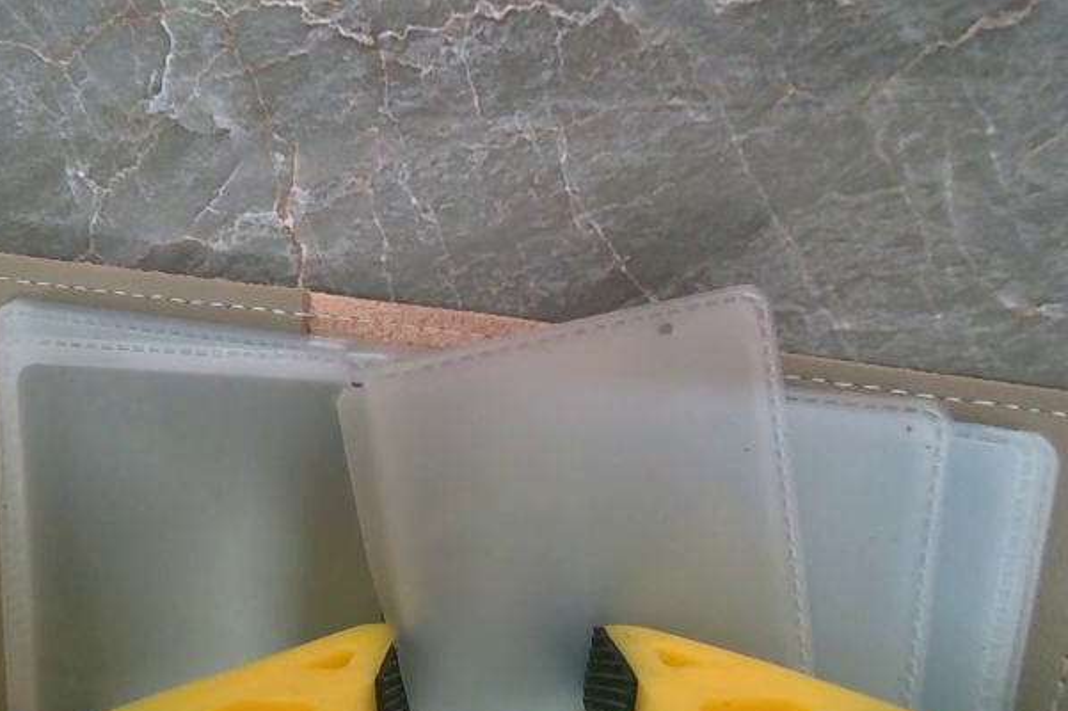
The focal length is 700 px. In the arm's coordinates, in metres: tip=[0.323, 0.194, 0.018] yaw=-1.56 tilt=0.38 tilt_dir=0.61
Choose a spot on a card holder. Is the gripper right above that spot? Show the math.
Card holder: at (182, 537)
Going straight down, the gripper lands at: (509, 651)
Offset right in the image ≈ -0.046 m
Offset up in the image ≈ 0.013 m
Image right, in the arm's axes = (cos(yaw), sin(yaw)) = (cos(-1.56), sin(-1.56)) = (0.011, -1.000)
Image up, in the arm's axes = (-sin(yaw), cos(yaw)) = (1.000, 0.011)
Move = offset right × image right + offset up × image up = -0.046 × (0.011, -1.000) + 0.013 × (1.000, 0.011) = (0.012, 0.046) m
Target = tip + move = (0.323, 0.194) + (0.012, 0.046) = (0.335, 0.240) m
Length of the move = √(0.012² + 0.046²) = 0.048 m
Lined up (within 0.02 m)? 0.048 ≥ 0.02, so no
